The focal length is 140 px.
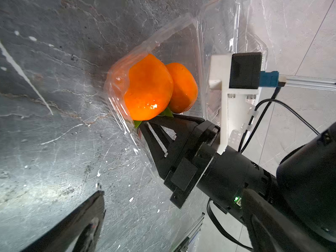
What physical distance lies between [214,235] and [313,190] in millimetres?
807

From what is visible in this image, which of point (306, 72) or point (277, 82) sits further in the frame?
point (306, 72)

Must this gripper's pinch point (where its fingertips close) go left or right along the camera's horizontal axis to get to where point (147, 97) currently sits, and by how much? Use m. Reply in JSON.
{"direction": "left", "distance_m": 0.023}

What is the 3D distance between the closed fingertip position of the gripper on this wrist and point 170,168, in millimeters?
48

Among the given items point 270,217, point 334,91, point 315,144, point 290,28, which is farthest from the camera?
point 334,91

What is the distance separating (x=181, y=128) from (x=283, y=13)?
514 mm

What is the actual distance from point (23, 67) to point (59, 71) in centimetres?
2.0

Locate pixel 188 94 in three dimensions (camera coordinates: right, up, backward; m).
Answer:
(0.025, 0.035, -0.162)

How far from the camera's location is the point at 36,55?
0.334 ft

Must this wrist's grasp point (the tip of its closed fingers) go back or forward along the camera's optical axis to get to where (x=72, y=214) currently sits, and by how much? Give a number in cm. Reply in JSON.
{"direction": "back", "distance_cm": 2.2}

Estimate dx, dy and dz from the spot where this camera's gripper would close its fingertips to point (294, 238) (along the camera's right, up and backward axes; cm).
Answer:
(4.7, 0.3, 4.0)

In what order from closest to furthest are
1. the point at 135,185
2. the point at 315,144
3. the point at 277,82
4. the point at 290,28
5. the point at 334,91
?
1. the point at 315,144
2. the point at 277,82
3. the point at 135,185
4. the point at 290,28
5. the point at 334,91

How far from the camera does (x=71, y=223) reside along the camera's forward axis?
0.07 m

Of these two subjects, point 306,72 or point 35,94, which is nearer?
point 35,94

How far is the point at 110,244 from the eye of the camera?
0.21 metres

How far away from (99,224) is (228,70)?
14.7 cm

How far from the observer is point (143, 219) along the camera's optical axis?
271mm

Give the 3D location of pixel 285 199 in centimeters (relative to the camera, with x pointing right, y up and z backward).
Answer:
(9.8, -5.8, -11.5)

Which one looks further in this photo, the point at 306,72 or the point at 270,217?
the point at 306,72

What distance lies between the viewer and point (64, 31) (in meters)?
0.11

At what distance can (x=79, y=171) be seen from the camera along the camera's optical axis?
14.9 centimetres

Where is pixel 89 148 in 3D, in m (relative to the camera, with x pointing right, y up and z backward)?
(-0.080, -0.021, -0.151)

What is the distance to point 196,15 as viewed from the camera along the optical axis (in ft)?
0.81

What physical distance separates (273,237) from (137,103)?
120 millimetres

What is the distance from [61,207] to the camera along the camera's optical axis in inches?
5.69

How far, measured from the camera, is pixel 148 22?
0.554 feet

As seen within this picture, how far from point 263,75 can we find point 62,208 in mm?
221
